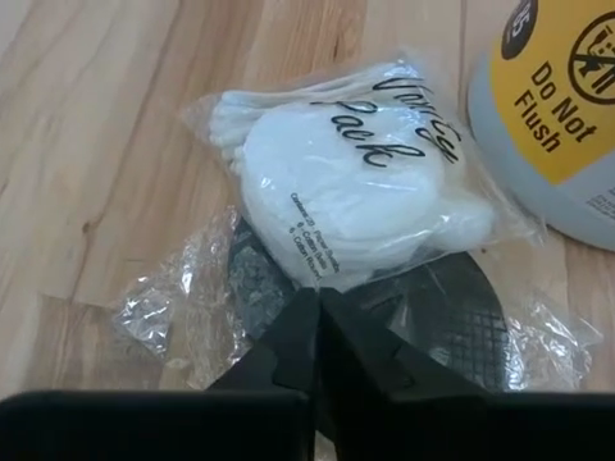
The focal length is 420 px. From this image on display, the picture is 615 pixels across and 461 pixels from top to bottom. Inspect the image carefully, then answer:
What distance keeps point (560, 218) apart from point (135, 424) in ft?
0.52

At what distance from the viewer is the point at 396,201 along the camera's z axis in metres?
0.11

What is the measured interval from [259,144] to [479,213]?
0.07m

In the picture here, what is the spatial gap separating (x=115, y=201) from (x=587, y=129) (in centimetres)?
14.8

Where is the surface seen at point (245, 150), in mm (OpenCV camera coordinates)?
(-18, -23, 119)

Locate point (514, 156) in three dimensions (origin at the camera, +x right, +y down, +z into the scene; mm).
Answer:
(73, -26, 151)

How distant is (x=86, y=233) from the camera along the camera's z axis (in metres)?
0.13

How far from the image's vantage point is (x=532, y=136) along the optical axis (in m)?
0.14

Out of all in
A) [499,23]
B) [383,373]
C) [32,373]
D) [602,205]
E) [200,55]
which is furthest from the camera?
[499,23]

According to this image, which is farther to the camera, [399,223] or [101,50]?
[101,50]

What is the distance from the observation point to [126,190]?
0.14 m

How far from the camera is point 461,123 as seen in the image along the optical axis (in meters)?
0.17

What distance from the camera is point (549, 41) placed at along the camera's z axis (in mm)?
129

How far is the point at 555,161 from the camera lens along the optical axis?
0.457ft

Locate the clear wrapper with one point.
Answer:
(173, 301)

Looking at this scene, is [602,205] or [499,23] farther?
[499,23]

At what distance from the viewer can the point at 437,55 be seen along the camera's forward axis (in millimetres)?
183

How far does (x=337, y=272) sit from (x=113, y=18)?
137mm
